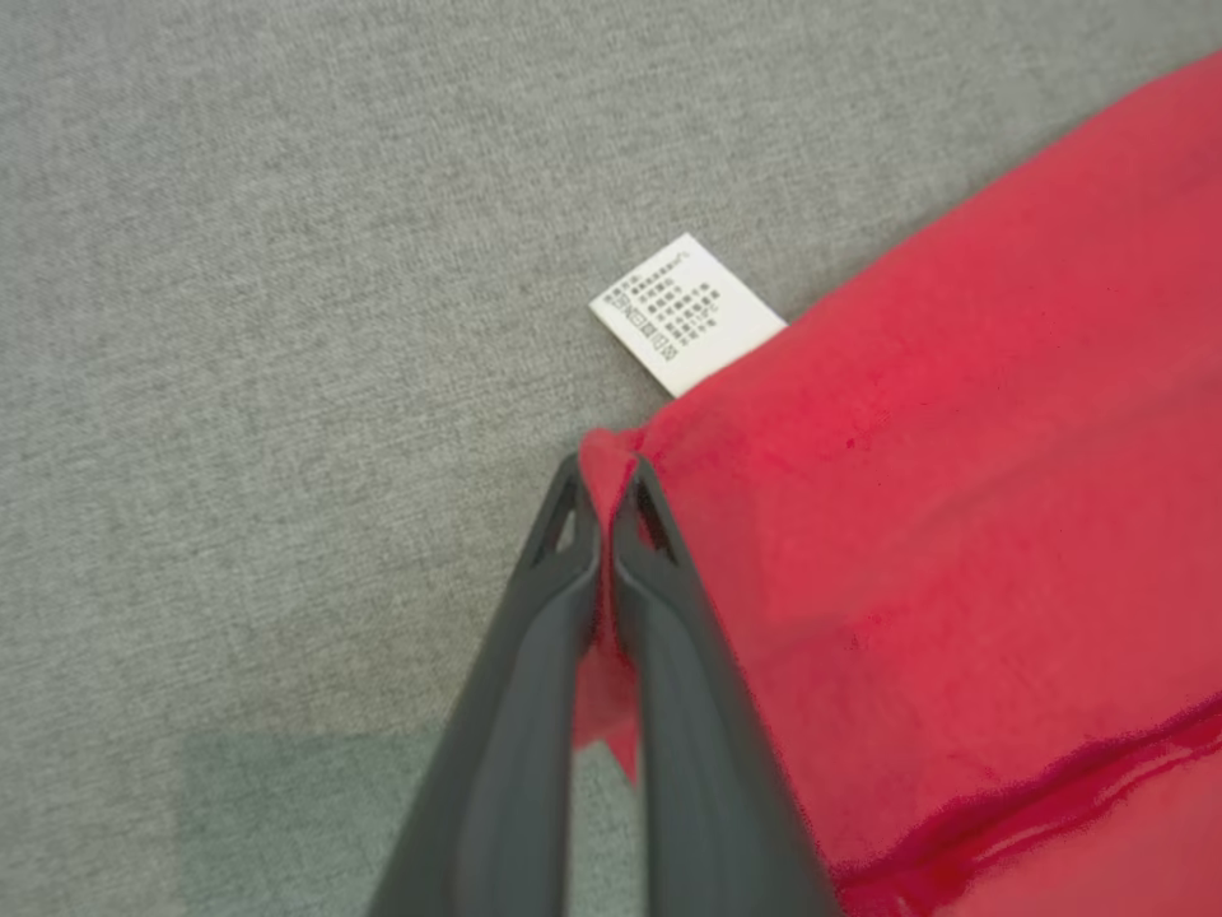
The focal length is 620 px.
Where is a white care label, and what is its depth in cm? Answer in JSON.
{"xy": [681, 313], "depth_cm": 12.9}
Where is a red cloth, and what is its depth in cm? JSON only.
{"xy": [1031, 485], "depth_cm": 13.3}
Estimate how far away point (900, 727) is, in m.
0.128
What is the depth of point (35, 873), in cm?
11.8
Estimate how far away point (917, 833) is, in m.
0.125
